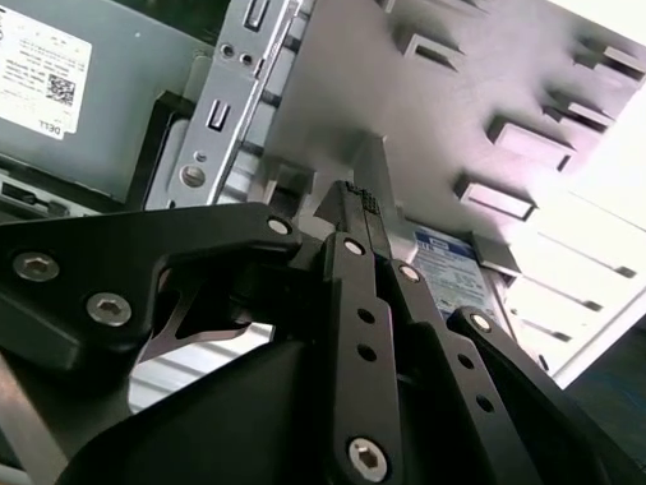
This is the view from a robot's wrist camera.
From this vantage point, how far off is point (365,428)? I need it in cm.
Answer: 6.9 cm.
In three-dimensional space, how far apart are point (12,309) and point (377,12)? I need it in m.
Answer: 0.298 m.
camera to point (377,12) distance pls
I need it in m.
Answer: 0.312 m.
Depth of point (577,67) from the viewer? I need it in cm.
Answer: 32.7 cm.
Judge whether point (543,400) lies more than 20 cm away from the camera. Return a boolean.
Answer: False
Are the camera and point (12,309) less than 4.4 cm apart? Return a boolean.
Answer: False
